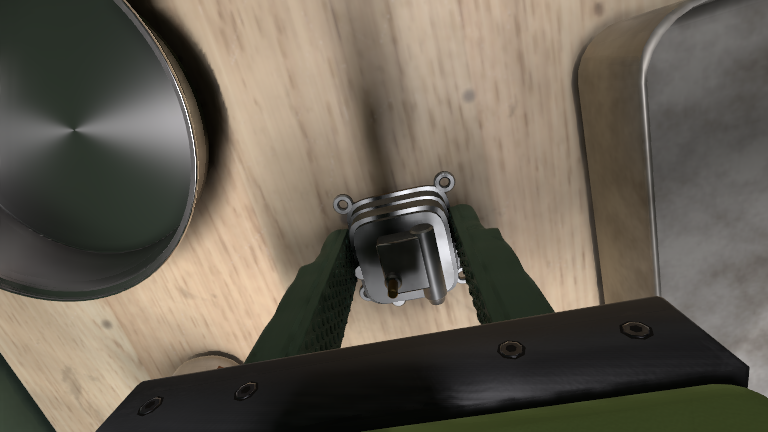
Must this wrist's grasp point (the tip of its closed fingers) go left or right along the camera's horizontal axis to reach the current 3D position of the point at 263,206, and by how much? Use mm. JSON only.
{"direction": "left", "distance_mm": 73}

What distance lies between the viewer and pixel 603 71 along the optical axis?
5.48 inches

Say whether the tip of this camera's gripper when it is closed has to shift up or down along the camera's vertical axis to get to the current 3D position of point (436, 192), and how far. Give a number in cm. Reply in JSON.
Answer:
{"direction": "up", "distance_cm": 2.3}

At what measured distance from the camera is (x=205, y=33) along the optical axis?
167 mm

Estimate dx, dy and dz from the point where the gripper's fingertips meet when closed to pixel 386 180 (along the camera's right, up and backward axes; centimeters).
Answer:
(-0.8, 3.0, 0.0)

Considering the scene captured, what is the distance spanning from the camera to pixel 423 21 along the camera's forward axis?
161mm

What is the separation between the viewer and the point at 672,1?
154mm

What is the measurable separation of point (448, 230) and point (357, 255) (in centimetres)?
4.4

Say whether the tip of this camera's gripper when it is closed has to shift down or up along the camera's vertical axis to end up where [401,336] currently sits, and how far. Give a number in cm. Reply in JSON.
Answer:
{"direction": "down", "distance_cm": 6.0}

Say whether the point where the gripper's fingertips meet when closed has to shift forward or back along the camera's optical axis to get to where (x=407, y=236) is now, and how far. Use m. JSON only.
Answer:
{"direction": "back", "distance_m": 0.025}

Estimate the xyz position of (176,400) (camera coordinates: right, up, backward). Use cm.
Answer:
(-4.1, -3.7, -7.3)

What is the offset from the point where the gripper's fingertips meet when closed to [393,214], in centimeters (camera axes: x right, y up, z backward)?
(-0.5, 1.2, 1.8)

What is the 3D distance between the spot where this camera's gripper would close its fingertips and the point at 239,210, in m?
0.089

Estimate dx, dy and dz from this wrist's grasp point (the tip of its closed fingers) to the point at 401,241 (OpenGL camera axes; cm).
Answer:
(-0.2, 0.1, 2.7)

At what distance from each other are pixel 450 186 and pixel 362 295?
7.8 cm

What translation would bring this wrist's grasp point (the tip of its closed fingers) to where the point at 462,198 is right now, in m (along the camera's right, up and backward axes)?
(0.031, 0.021, -0.001)

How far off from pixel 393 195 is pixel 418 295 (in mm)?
51

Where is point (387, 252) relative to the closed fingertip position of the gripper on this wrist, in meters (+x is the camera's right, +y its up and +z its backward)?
(-0.008, -0.004, 0.026)

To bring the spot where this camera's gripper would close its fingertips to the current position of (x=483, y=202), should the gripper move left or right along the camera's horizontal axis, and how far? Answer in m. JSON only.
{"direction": "right", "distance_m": 0.041}

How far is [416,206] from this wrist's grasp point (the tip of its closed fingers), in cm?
2.6
